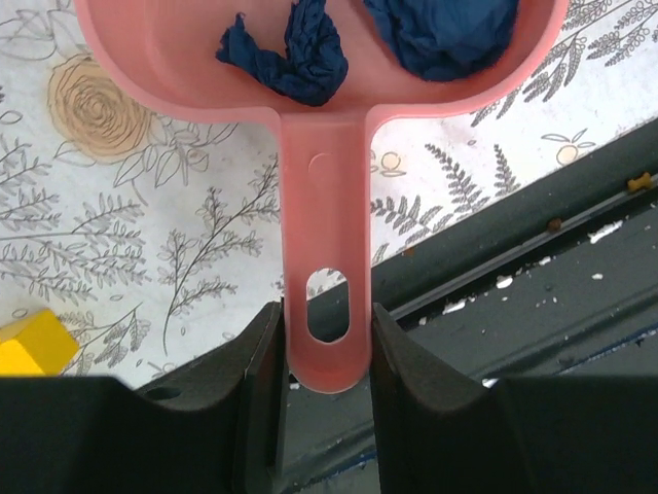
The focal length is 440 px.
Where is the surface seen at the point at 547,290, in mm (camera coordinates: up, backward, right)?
(-20, -203, 102)

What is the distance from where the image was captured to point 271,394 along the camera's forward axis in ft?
0.311

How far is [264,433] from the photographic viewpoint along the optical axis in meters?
0.085

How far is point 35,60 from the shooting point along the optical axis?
16.6 centimetres

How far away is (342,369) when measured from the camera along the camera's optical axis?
5.12 inches

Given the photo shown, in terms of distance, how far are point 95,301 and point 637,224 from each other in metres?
0.247

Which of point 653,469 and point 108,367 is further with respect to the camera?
point 108,367

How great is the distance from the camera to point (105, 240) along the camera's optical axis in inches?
7.60

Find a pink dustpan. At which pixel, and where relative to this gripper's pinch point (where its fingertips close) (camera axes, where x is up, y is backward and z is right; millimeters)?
(323, 185), offset (37, 26, -1)

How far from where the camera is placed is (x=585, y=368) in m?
0.217

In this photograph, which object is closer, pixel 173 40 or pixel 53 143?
pixel 173 40

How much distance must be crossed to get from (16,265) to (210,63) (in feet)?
0.427

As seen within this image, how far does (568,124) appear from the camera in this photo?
176 millimetres

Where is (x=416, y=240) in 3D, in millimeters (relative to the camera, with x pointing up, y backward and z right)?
(3, -194, 39)

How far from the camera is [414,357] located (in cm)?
9.4

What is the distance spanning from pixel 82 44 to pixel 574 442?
19.4 centimetres

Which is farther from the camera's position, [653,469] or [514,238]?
[514,238]

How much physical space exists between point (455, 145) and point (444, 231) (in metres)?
0.037
